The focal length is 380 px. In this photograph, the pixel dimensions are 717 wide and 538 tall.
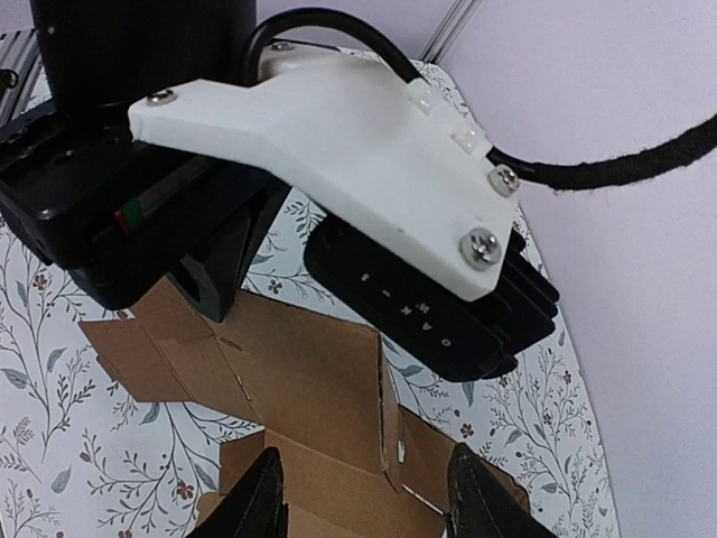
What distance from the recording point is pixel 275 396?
0.693ft

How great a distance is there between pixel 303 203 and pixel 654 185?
0.432m

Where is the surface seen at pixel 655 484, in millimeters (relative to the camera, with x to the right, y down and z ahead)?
(405, 298, 353)

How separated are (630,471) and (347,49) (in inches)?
31.57

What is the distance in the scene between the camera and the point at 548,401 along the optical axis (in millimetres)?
435

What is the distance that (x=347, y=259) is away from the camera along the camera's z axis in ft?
0.234

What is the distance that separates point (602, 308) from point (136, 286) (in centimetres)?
54.2

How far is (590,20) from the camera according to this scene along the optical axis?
39.5 cm

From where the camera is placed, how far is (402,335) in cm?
7.6

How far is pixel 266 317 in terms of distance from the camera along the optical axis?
144 mm

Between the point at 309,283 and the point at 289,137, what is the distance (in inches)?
13.04

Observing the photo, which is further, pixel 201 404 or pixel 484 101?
pixel 484 101

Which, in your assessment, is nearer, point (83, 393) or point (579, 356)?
point (83, 393)

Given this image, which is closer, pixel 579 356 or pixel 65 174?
pixel 65 174

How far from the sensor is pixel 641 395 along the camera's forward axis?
0.393 metres

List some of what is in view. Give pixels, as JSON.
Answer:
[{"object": "creased panel", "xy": [314, 392]}]

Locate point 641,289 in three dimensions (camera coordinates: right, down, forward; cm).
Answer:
(36.0, 3.0, 39.8)

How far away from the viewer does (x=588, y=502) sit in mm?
391
